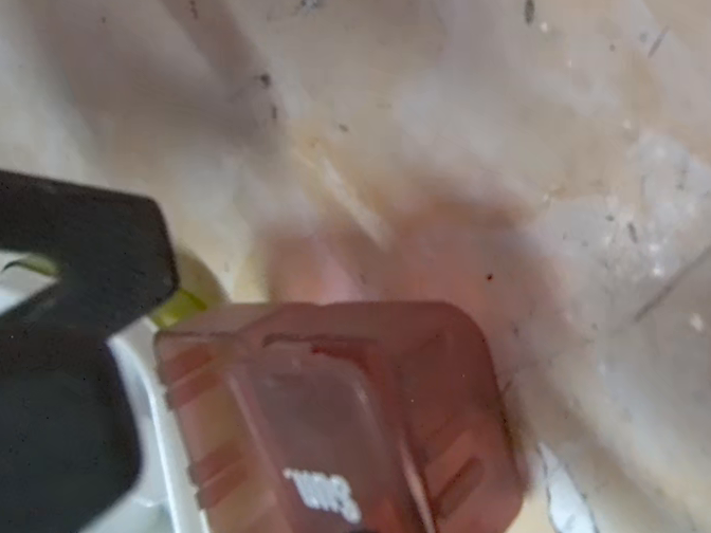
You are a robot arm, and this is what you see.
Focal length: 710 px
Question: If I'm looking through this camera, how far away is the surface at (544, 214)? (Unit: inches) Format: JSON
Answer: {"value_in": 3.8}

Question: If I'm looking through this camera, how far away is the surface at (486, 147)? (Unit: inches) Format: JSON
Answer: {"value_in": 3.9}

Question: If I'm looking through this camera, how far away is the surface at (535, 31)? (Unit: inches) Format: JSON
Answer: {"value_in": 3.5}

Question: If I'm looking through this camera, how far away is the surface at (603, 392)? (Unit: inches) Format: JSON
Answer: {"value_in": 3.9}

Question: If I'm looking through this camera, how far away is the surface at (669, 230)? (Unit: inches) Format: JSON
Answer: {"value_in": 3.3}

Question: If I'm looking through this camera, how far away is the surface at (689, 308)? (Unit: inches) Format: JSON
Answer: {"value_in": 3.4}

